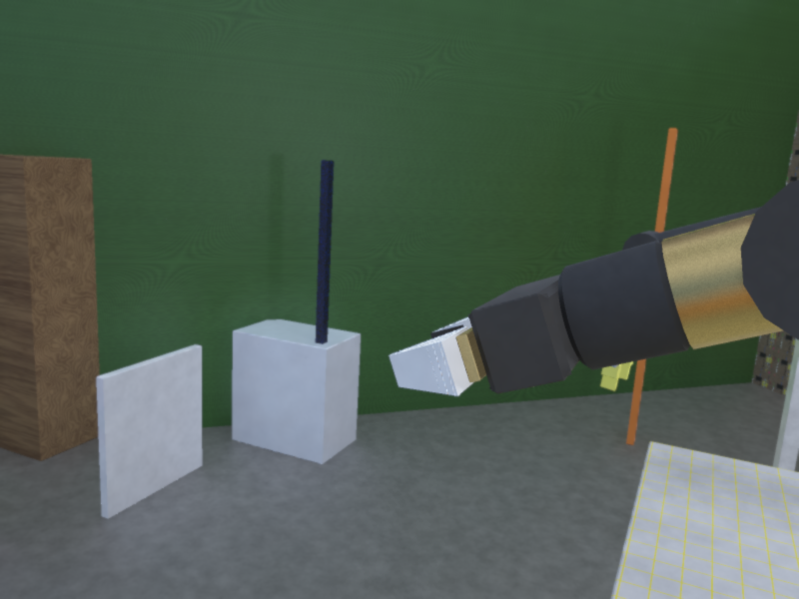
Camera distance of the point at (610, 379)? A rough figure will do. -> 1.1 meters
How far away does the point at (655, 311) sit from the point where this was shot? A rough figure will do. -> 0.3 meters
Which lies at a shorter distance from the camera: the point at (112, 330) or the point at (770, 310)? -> the point at (770, 310)
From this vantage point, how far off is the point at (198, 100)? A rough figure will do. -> 2.8 meters
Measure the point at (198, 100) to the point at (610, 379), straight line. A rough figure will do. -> 2.3 meters
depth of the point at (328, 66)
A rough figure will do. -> 3.0 meters
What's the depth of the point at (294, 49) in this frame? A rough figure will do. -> 2.9 meters
